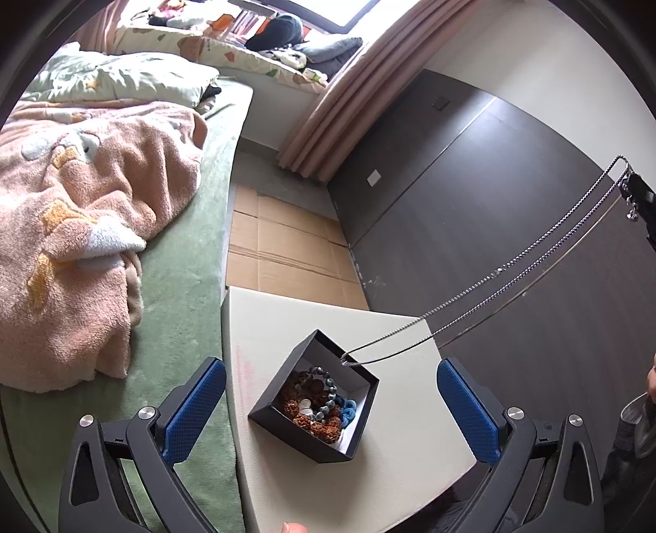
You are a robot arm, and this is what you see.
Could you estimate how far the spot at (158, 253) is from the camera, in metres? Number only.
0.27

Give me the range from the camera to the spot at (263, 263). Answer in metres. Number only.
1.01

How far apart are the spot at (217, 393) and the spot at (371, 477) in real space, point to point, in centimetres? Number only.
28

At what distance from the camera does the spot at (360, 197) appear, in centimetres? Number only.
147

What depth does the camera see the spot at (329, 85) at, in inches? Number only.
46

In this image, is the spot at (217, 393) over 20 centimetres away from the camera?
no

